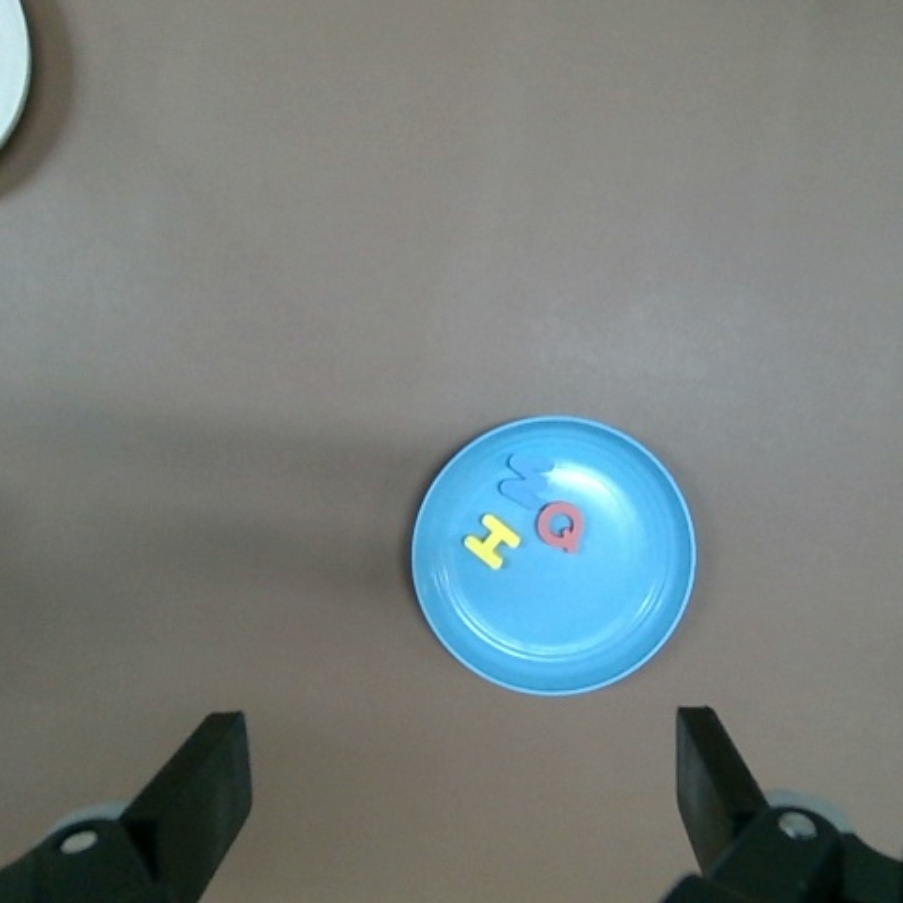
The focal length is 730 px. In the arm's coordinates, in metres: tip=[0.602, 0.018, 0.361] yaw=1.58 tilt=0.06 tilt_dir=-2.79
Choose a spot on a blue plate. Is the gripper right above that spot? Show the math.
Blue plate: pixel (555, 540)
Spot straight below the gripper: (502, 507)
Gap right in the image ≈ 0.038 m
Gap up in the image ≈ -0.023 m
Image right, in the arm's axes = (cos(yaw), sin(yaw)) = (cos(1.58), sin(1.58)) = (-0.009, 1.000)
Image up, in the arm's axes = (-sin(yaw), cos(yaw)) = (-1.000, -0.009)
Move = gap right · image right + gap up · image up = 0.038 · (-0.009, 1.000) + (-0.023) · (-1.000, -0.009) = (0.023, 0.038) m
Goal = tip + move = (0.602, 0.018) + (0.023, 0.038) = (0.625, 0.056) m
Length of the move = √(0.023² + 0.038²) = 0.044 m
Lined up (within 0.02 m)? 0.044 ≥ 0.02, so no
